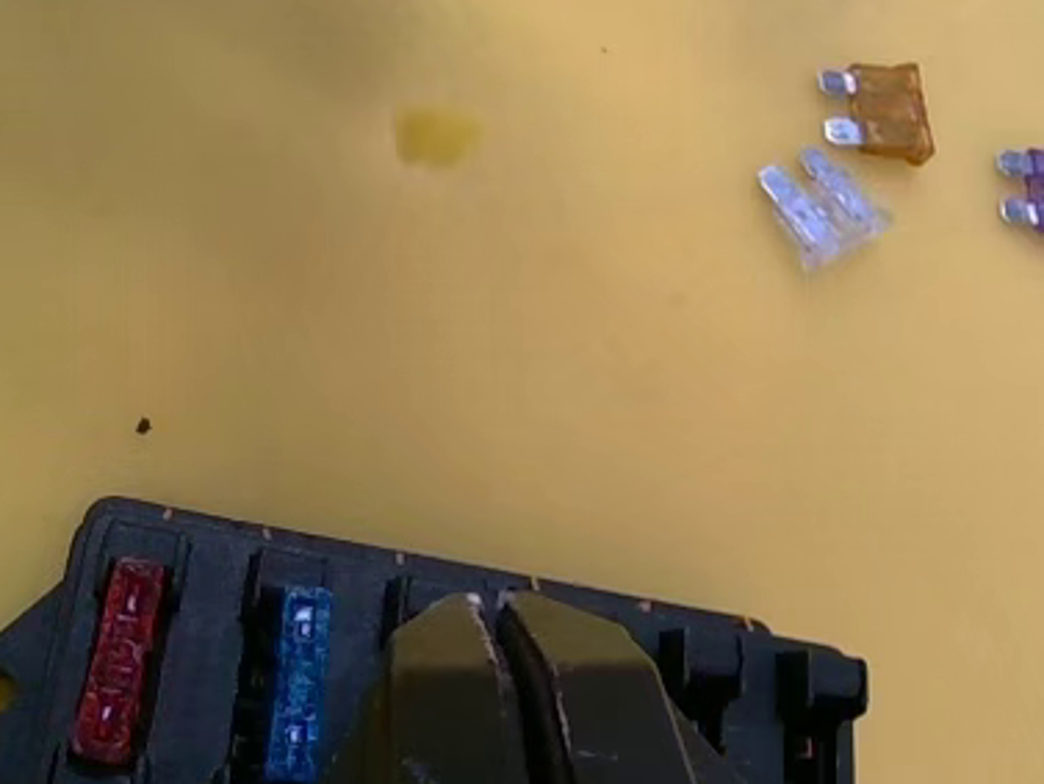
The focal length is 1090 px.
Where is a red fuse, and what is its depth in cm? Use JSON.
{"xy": [114, 682], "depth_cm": 10.2}
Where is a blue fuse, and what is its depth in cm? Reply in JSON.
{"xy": [300, 669], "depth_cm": 10.7}
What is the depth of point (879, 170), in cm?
18.6
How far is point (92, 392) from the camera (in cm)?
13.9
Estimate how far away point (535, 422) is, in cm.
15.5
